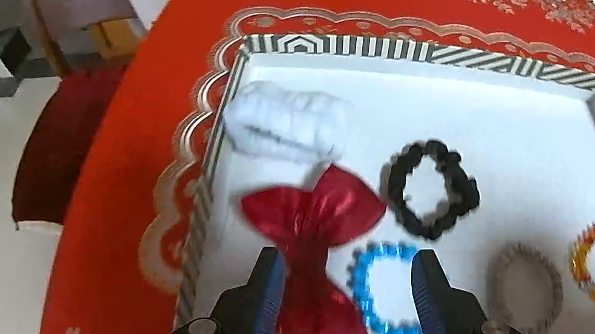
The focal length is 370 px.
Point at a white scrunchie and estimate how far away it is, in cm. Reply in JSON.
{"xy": [268, 121], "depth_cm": 23.1}
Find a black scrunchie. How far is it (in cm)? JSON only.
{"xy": [463, 189], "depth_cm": 24.2}
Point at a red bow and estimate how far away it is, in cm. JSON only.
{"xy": [302, 222], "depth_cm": 21.3}
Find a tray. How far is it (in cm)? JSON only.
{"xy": [547, 138], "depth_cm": 27.9}
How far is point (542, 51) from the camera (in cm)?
34.3
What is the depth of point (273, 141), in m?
0.24
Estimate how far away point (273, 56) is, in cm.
28.7
